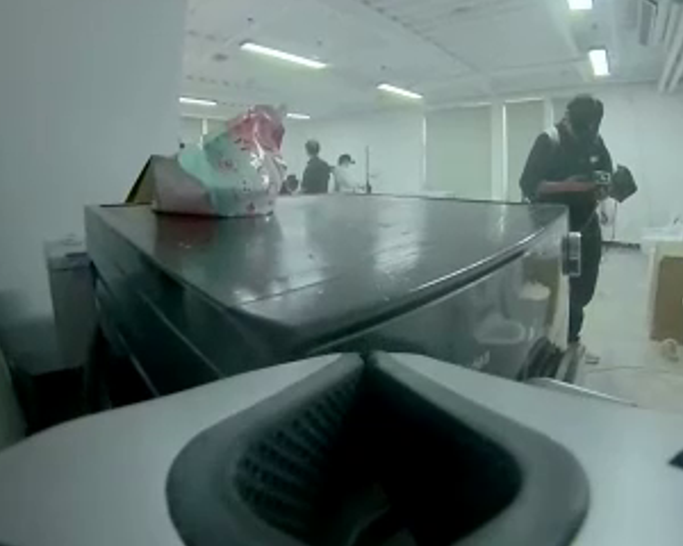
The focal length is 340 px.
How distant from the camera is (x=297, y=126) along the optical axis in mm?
4763

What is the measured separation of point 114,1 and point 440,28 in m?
3.512

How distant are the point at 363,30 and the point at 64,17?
330.9cm

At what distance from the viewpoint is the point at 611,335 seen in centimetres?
240.3

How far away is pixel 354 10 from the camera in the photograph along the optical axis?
8.988 feet

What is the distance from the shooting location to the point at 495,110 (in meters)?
4.243

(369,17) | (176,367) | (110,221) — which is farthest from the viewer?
(369,17)

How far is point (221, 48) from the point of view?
11.340 ft

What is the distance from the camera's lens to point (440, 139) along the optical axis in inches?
181.86

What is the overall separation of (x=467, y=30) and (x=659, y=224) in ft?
12.699

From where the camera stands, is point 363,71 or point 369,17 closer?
point 369,17

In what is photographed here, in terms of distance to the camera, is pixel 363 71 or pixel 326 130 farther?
pixel 326 130

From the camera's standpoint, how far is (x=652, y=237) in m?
3.521

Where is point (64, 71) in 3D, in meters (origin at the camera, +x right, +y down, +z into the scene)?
(-1.150, -0.740, 1.029)

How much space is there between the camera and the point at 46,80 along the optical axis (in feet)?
3.255

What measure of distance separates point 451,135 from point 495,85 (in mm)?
965

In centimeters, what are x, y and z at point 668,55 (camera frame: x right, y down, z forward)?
(381.1, -226.0, 245.2)
